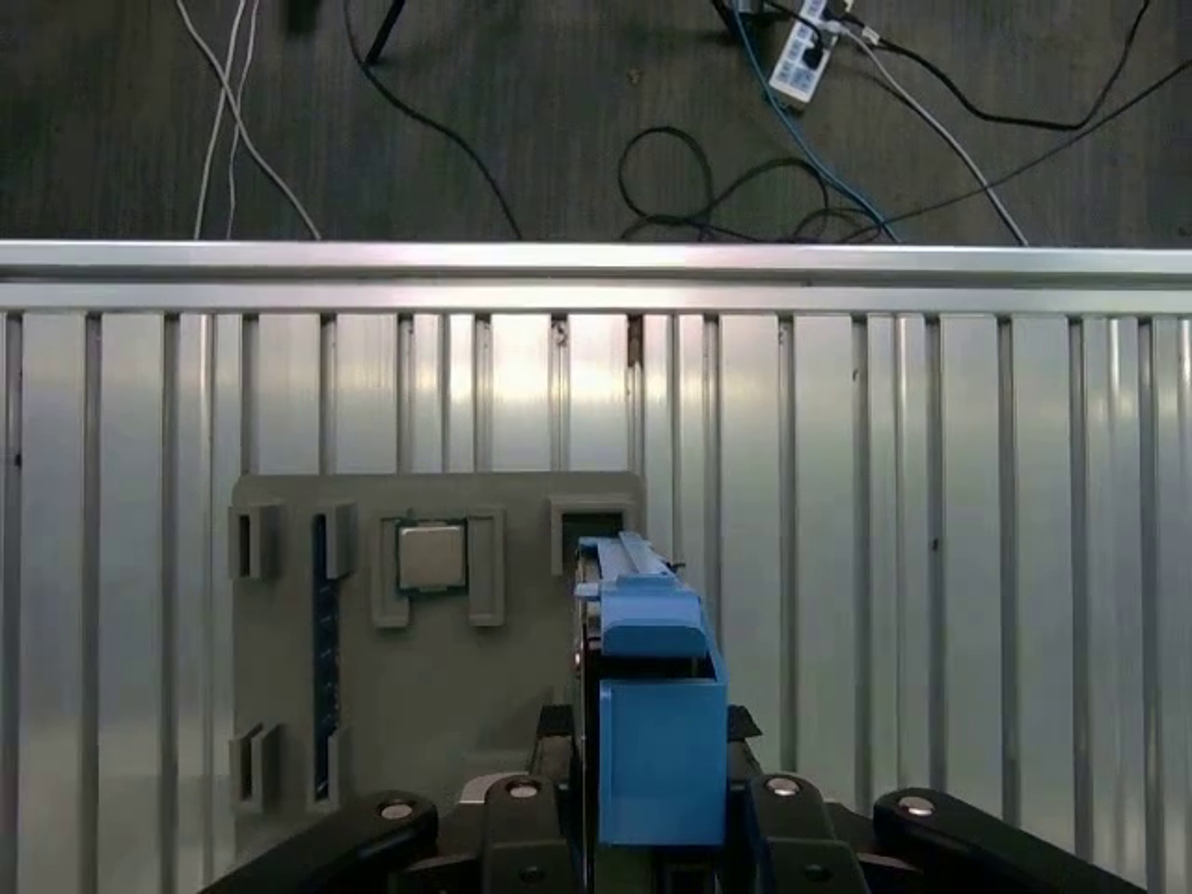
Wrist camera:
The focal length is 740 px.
What's the depth of the disk in this frame? [centimeters]
It's roughly 11.8 cm from the lens.

What's the depth of the chip in this frame? [centimeters]
It's roughly 36.3 cm from the lens.

What's the depth of the tray in this frame? [centimeters]
It's roughly 36.8 cm from the lens.

How wide does the hand have to open to take the chip? [centimeters]
About 3.1 cm, judging by the image.

